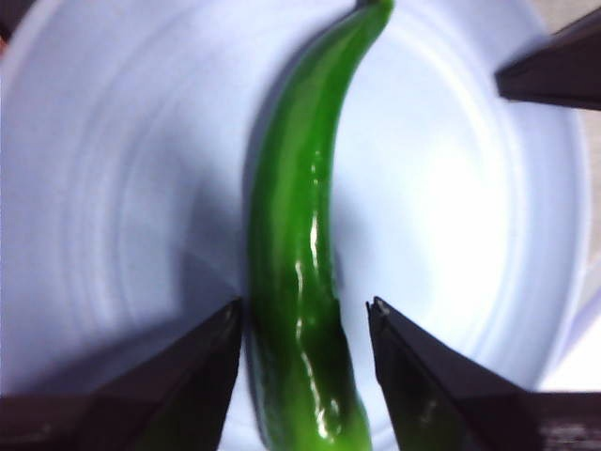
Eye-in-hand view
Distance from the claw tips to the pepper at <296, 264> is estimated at 20 mm.
